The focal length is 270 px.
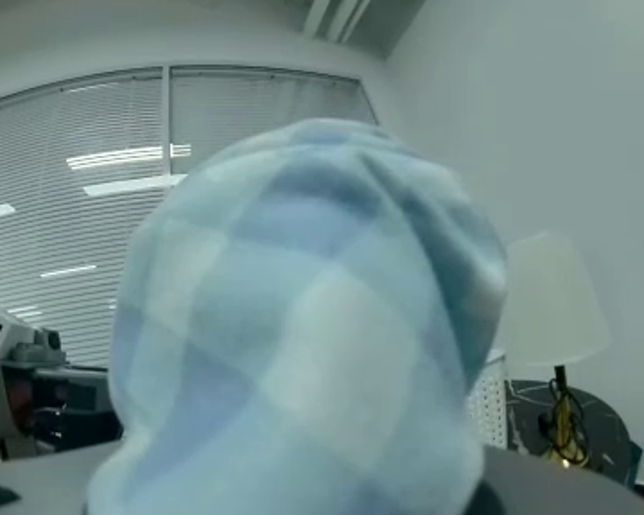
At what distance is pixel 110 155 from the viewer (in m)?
0.88

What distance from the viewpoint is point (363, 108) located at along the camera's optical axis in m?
1.49

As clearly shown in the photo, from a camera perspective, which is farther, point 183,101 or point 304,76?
point 304,76

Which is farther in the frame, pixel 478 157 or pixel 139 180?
pixel 478 157

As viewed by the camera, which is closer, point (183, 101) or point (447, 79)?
point (183, 101)

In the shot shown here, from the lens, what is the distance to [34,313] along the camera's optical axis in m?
0.63

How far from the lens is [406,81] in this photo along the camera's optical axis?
1560 mm

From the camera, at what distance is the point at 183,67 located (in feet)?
3.64

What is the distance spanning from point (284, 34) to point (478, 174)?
4.492 ft

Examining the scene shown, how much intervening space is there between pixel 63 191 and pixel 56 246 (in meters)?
0.23

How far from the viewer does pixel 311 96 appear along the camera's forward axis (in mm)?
1371

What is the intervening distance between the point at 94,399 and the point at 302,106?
1480mm

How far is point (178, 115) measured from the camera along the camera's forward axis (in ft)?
3.44

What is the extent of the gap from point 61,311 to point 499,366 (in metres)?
1.23

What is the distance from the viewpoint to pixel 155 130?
98.4cm

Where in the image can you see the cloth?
(291, 418)

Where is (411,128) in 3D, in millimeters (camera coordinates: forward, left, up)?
(1544, -542, 772)

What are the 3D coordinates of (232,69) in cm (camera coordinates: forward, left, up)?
(122.4, 43.6, 99.3)
